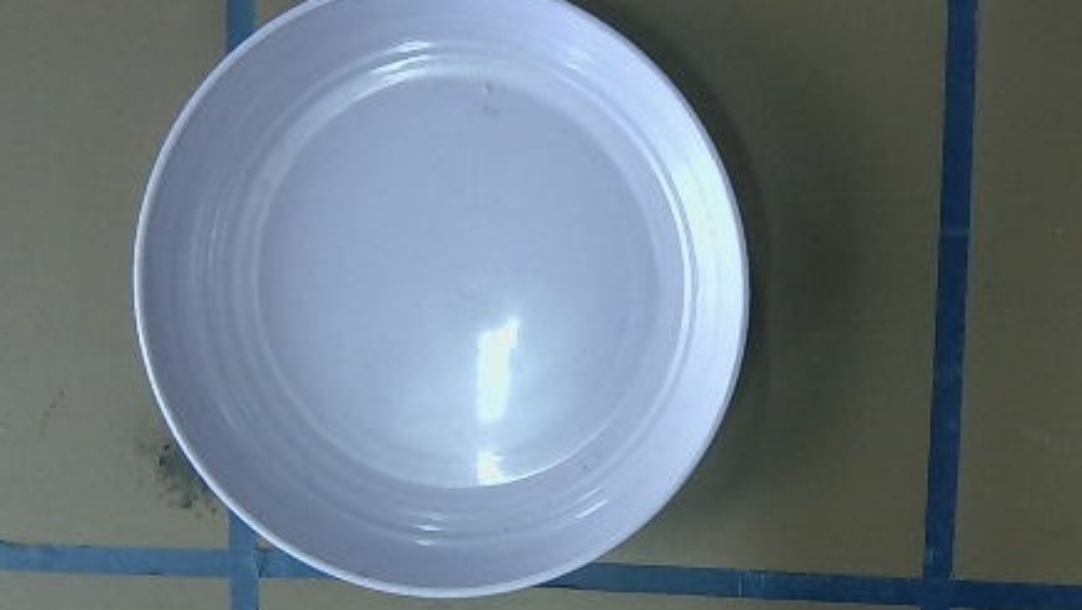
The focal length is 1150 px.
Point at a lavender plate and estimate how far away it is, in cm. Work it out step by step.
Location: (441, 285)
Opposite edges: (135, 285), (747, 285)
Apparent span = 747 - 135 = 612 px
Physical span: about 20.0 cm
Distance from the camera = focal length * physical span / apparent span = 1150 * 20.0 / 612 = 37.6 cm
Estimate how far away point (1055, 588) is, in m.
0.39
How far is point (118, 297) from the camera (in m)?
0.40
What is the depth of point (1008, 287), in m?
0.38
